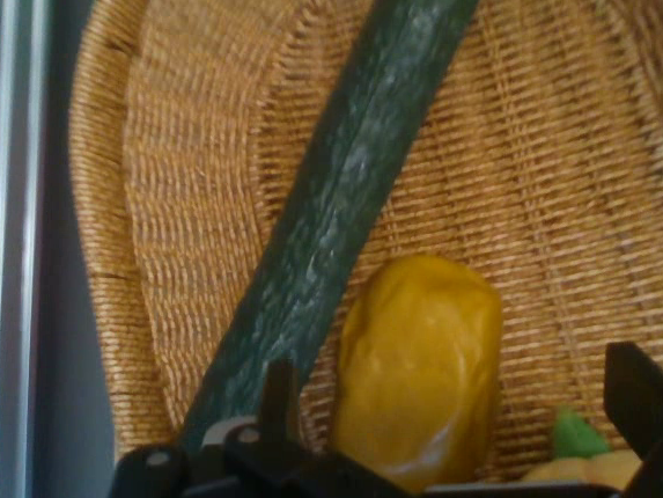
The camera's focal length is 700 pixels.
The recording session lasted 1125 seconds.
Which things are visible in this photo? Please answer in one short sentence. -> The photo shows a wicker basket holding a cucumber-like item, a rounded yellow item and a partly visible pale item with a stem, with dark gripper parts at the bottom edge.
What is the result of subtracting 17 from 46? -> The result is 29.
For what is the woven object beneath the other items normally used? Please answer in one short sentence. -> It is normally used for holding or carrying items such as produce.
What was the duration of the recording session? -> 1125 seconds
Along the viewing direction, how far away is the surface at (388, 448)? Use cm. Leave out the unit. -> 24.3
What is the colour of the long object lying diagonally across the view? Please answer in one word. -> Green
